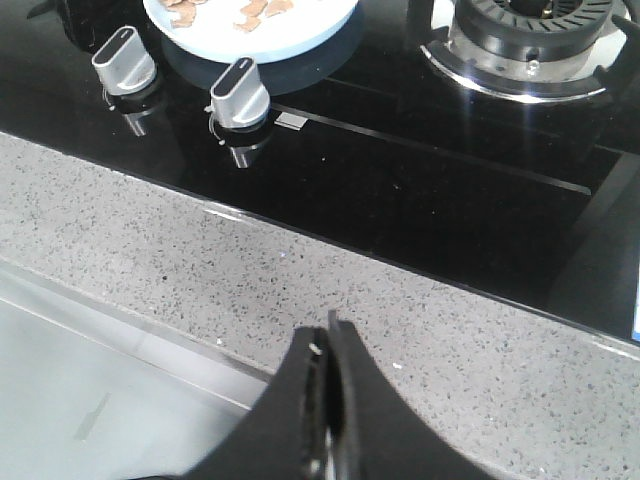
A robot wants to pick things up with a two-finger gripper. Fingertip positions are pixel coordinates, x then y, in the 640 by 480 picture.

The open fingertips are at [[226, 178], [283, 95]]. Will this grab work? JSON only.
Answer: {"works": false, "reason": "slips"}

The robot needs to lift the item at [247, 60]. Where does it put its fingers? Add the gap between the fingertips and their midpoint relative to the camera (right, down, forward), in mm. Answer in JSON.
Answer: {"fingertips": [[208, 146], [269, 71]], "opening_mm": 79, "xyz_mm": [-55, -87, 354]}

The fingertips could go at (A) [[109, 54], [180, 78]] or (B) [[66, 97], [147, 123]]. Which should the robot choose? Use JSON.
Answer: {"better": "A", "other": "slips"}

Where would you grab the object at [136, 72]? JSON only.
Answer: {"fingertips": [[128, 110], [145, 45]]}

